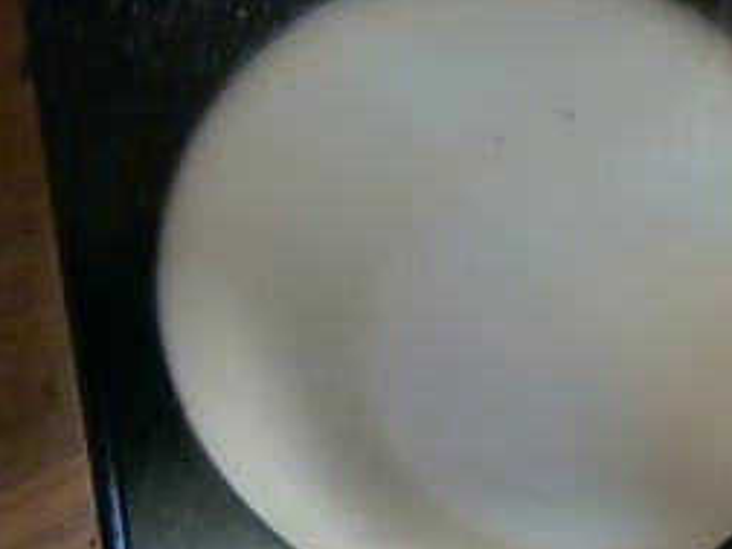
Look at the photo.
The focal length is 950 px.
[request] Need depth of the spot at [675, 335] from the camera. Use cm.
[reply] about 8.0 centimeters
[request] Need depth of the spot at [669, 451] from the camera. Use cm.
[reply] about 8.3 centimeters
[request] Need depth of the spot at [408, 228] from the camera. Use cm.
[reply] about 8.0 centimeters
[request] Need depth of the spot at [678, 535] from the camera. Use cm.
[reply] about 8.5 centimeters
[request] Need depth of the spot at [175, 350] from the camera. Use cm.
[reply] about 8.4 centimeters
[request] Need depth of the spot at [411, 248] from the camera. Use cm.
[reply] about 8.0 centimeters
